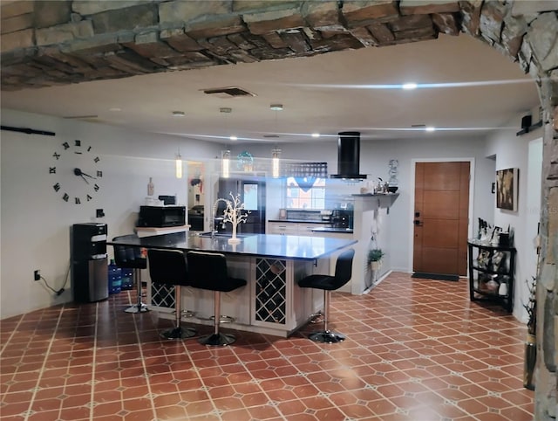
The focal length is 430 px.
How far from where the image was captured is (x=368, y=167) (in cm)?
795

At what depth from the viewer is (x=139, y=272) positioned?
5000 mm

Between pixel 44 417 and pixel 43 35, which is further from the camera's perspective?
pixel 44 417

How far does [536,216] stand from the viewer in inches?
175

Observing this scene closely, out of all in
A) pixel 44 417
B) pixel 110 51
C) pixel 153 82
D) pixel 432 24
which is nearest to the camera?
pixel 432 24

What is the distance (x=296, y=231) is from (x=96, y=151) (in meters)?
3.36

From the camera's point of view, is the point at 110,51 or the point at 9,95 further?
the point at 9,95

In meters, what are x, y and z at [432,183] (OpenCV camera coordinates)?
(2.74, -0.47, 7.57)

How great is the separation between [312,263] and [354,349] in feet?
3.48

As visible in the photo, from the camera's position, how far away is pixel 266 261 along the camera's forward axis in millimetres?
4344

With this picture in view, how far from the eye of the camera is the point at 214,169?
28.0 feet

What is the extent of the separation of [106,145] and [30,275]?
2043 millimetres

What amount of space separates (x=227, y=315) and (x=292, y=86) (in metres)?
2.48

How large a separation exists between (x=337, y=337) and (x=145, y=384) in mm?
1900

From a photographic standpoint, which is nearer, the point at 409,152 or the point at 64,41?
the point at 64,41

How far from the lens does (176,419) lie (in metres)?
2.76

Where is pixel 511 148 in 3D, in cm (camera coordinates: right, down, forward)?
(289, -76, 529)

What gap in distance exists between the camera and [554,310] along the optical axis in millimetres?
1338

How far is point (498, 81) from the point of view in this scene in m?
3.41

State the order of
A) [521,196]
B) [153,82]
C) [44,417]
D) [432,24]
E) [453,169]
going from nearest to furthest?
[432,24] < [44,417] < [153,82] < [521,196] < [453,169]

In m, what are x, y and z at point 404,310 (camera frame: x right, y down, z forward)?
(1.57, 1.24, 5.30)

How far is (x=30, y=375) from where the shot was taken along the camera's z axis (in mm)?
3404

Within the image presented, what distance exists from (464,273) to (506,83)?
4723mm
